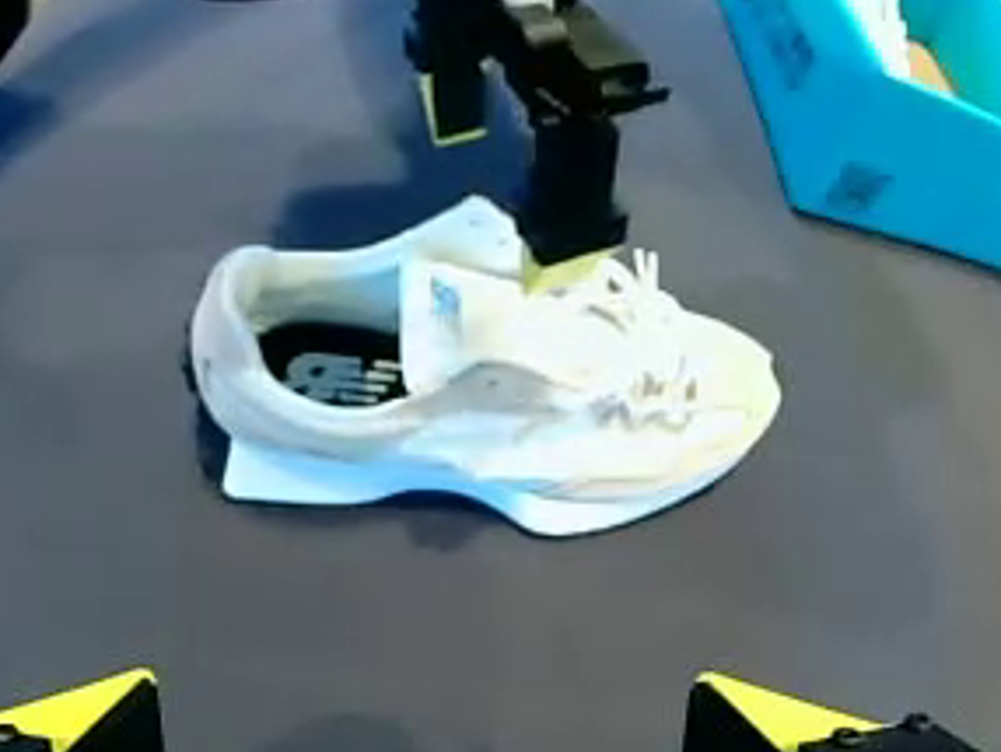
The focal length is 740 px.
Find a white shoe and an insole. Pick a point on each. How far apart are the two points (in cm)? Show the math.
White shoe: at (575, 362), depth ≈ 29.1 cm
Insole: at (344, 365), depth ≈ 34.3 cm
Offset in the image plane ≈ 9.8 cm
Depth offset = 34.3 - 29.1 = 5.2 cm
Total distance = √(offset in the image plane² + depth offset²) = √(9.8² + 5.2²) = 11.1 cm
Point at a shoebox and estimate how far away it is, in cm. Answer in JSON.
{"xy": [995, 173], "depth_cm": 40.2}
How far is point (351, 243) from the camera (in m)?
0.430
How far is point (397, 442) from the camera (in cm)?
29.6
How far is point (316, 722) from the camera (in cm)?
31.0
